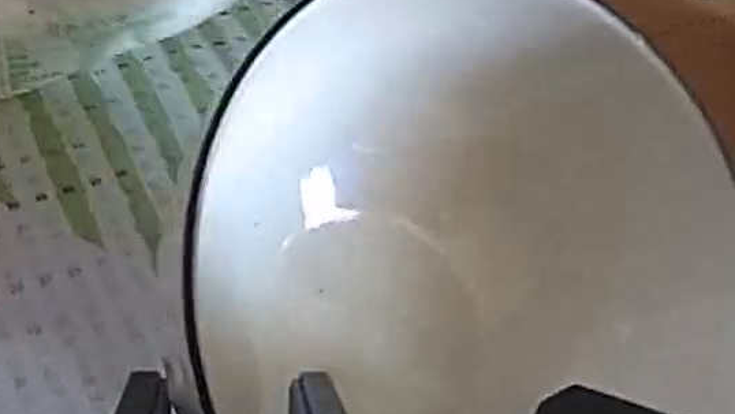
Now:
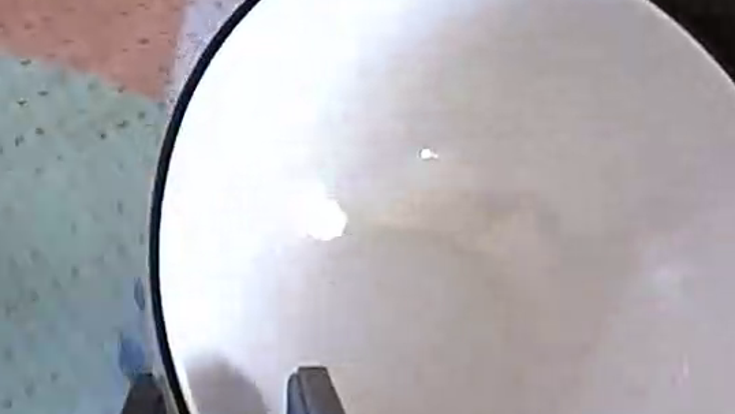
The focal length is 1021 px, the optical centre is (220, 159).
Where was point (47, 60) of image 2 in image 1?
hidden
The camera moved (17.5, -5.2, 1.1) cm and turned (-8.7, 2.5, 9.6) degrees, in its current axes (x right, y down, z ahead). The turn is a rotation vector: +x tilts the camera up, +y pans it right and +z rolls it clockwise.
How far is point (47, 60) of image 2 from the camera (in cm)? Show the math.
Match in image 1: hidden, so can't triangulate
Estimated depth: about 29.1 cm
